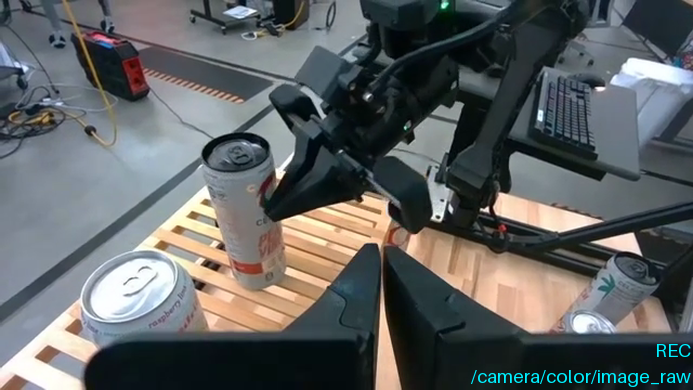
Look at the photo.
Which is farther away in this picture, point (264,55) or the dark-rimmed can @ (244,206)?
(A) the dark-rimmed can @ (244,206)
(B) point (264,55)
(B) point (264,55)
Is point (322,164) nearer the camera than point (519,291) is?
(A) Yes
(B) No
(A) Yes
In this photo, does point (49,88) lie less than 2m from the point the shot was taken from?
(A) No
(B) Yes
(A) No
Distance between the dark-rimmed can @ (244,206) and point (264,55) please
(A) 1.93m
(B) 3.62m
(B) 3.62m
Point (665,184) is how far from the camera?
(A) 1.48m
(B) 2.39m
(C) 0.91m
(B) 2.39m
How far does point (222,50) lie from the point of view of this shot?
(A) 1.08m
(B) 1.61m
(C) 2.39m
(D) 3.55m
(D) 3.55m
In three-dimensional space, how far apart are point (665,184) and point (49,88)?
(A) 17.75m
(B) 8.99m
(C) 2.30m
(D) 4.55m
(D) 4.55m
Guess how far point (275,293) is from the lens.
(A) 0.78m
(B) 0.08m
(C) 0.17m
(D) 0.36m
(D) 0.36m
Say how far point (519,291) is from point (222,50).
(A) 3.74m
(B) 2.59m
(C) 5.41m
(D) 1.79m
(A) 3.74m
